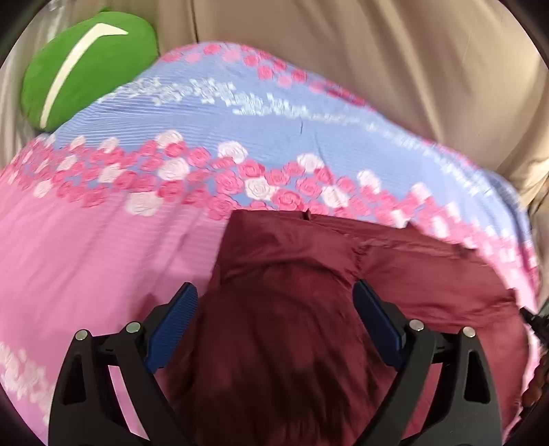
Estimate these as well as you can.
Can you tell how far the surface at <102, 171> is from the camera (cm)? 18.9
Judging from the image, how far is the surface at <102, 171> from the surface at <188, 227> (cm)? 15.2
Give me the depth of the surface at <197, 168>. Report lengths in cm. 22.4
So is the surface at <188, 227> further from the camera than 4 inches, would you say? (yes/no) Yes.
